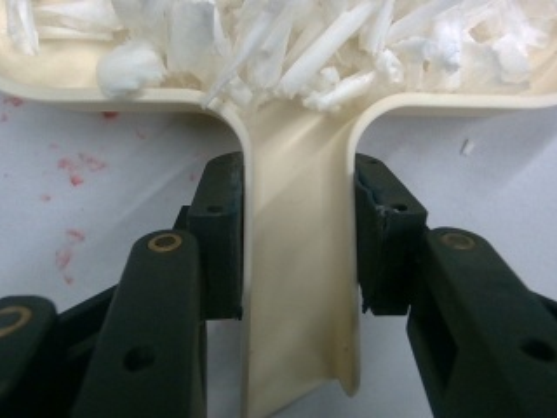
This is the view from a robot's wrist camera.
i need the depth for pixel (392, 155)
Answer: The depth is 11.2 centimetres.
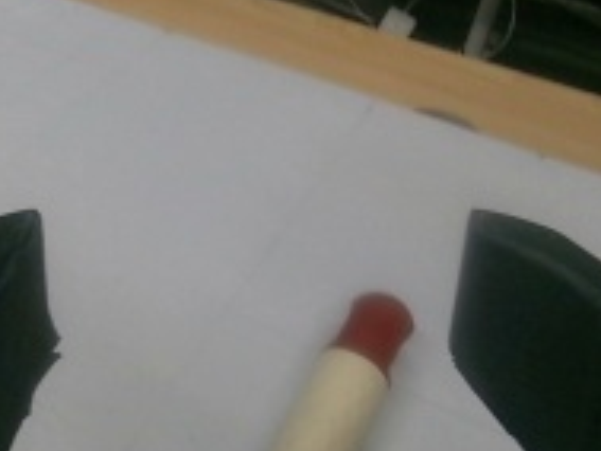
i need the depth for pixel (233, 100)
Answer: The depth is 33.6 centimetres.
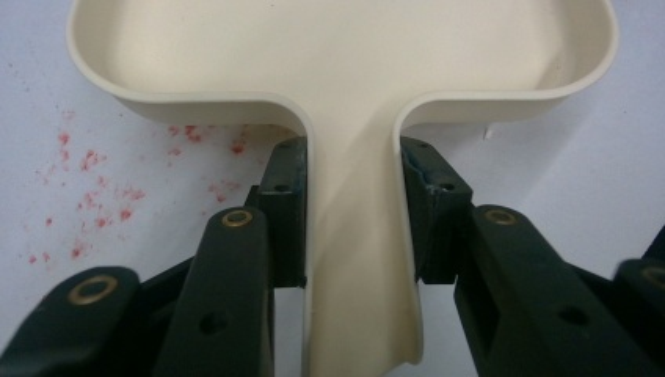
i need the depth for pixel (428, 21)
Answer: The depth is 12.8 centimetres.
